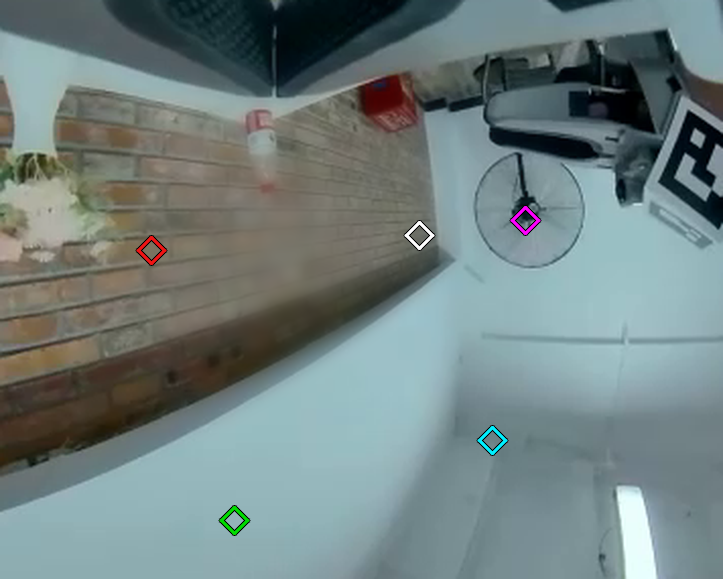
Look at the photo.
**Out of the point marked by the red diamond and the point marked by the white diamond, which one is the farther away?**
the point marked by the white diamond

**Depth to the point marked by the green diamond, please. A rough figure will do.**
2 feet

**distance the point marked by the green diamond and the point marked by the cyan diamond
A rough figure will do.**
9 feet

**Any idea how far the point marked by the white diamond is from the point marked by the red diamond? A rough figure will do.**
6 feet

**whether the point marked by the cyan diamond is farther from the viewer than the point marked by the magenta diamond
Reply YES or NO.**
YES

